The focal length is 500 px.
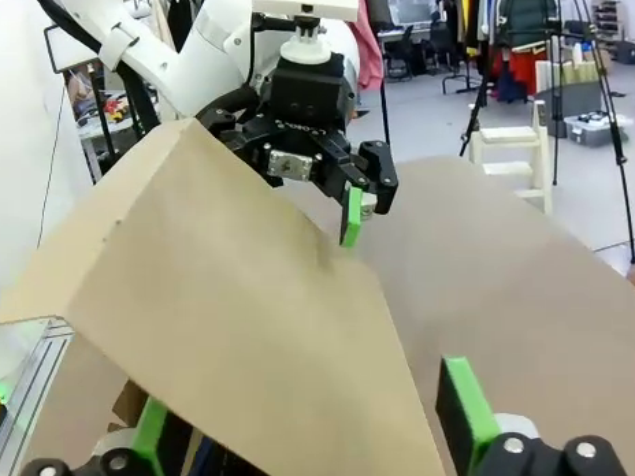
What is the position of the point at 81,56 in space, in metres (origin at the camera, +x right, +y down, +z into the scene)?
(-0.569, -0.438, 1.054)

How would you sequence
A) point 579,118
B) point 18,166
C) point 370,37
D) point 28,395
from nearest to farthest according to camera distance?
1. point 28,395
2. point 18,166
3. point 370,37
4. point 579,118

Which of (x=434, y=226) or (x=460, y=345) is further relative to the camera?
(x=434, y=226)

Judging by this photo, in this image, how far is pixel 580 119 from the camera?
322.3 cm

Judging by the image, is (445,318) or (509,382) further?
(445,318)

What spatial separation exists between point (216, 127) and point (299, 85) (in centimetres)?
6.8

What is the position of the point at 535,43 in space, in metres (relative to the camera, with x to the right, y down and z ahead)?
(1.738, -1.537, 3.478)

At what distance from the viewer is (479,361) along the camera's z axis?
1.287 ft

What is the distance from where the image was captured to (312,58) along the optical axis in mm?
361

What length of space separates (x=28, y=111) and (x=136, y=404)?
1.47 metres

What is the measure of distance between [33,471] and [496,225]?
588 mm

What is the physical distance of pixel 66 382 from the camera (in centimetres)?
44.3

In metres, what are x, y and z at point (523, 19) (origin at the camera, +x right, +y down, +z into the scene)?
(1.651, -1.732, 3.473)

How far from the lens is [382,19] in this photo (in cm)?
178.7

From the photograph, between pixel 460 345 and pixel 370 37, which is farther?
pixel 370 37

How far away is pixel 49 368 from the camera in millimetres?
681

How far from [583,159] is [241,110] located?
313.0cm

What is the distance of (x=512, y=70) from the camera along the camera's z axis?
3779mm

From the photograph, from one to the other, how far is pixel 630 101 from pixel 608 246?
9.016 feet

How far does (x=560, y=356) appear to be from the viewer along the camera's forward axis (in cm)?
37.4

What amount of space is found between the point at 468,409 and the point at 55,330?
2.719 feet

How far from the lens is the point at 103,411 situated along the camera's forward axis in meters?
0.40

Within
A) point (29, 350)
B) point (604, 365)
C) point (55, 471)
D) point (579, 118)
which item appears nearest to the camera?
point (55, 471)
